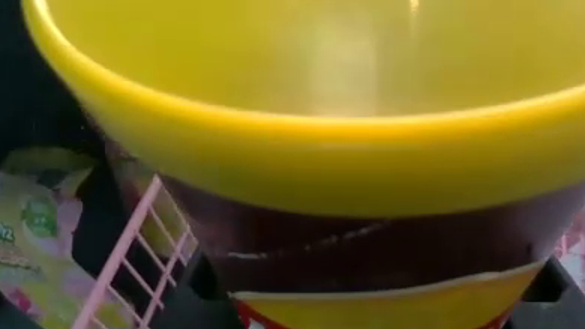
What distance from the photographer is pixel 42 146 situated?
672 mm

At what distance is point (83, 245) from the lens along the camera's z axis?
57.1cm

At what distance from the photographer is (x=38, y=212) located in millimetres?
394

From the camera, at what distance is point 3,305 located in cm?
55.4

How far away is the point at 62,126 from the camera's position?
62.6cm

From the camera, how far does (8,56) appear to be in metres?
0.550

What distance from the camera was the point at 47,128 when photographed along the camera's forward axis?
637 mm

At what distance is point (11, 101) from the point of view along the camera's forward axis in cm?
61.4

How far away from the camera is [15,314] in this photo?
54.5 cm
